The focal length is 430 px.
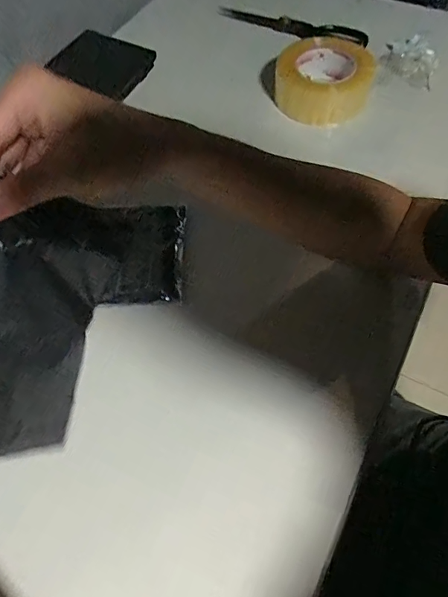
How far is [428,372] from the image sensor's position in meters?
1.125

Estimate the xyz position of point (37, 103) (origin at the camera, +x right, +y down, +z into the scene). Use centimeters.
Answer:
(-10.9, -11.4, 25.2)

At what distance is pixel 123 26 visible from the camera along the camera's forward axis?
0.790 metres

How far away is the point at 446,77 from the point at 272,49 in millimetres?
284

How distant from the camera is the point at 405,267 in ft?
1.287

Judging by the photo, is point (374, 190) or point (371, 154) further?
point (371, 154)

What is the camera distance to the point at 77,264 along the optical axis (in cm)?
29.5

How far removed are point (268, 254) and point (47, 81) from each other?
237mm

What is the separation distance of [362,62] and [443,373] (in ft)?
2.699

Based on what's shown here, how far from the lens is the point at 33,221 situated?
268 millimetres

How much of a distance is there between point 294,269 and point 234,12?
53.8 cm

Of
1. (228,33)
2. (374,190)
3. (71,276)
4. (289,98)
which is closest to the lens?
(71,276)

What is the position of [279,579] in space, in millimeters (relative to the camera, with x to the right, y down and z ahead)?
(41, 210, 322)

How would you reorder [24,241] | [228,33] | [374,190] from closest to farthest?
[24,241] < [374,190] < [228,33]

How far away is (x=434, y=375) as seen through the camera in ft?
3.678

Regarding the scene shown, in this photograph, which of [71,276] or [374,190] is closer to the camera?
[71,276]

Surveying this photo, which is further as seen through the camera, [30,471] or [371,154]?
[371,154]

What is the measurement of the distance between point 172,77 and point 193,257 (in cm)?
57.9

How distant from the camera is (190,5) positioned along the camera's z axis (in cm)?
74.0

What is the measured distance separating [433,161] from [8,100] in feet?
1.995

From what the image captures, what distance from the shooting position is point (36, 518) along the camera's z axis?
344mm

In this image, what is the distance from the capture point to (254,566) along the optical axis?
1.073 feet

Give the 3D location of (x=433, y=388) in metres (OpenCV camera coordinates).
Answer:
(0.552, 0.236, 1.136)
